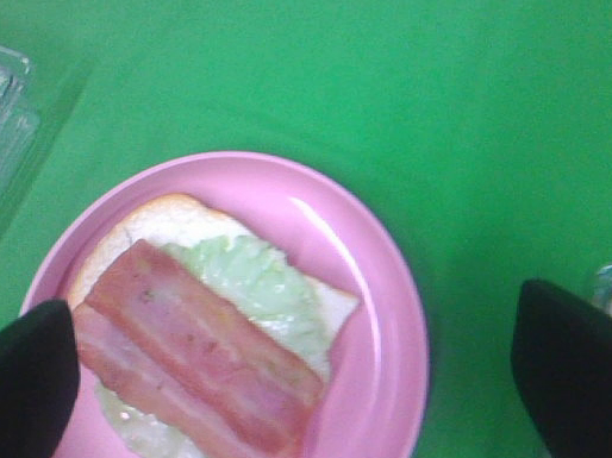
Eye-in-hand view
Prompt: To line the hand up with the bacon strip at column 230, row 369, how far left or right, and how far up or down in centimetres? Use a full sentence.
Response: To center the bacon strip at column 230, row 369 on the tool axis, the gripper moves 2.4 centimetres to the left and 11.9 centimetres down.

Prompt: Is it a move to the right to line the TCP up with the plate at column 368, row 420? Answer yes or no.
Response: Yes

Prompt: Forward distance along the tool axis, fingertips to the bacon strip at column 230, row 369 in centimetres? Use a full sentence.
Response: The fingertips would come level with the bacon strip at column 230, row 369 after a forward move of 13.9 centimetres.

